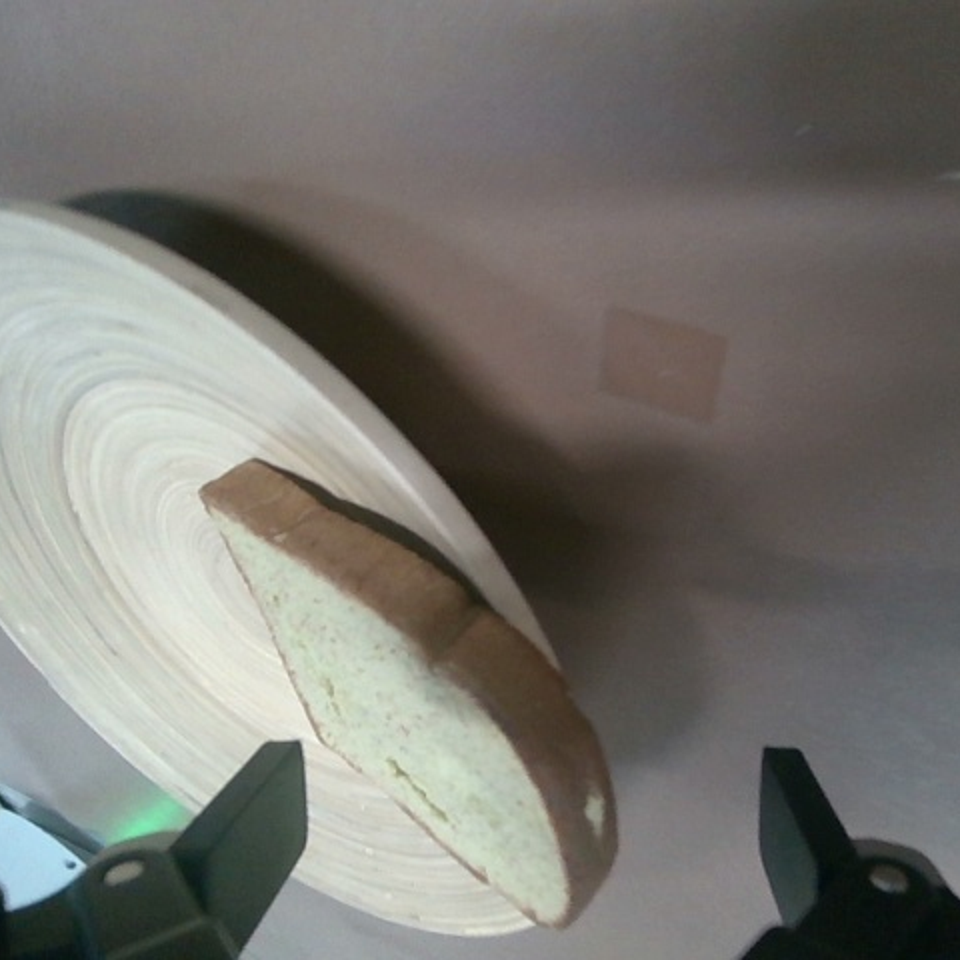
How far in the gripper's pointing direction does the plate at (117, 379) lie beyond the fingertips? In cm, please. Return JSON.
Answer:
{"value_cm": 9.2}
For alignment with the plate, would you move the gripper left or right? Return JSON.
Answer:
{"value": "left"}
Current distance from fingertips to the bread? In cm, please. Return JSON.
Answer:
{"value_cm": 4.2}
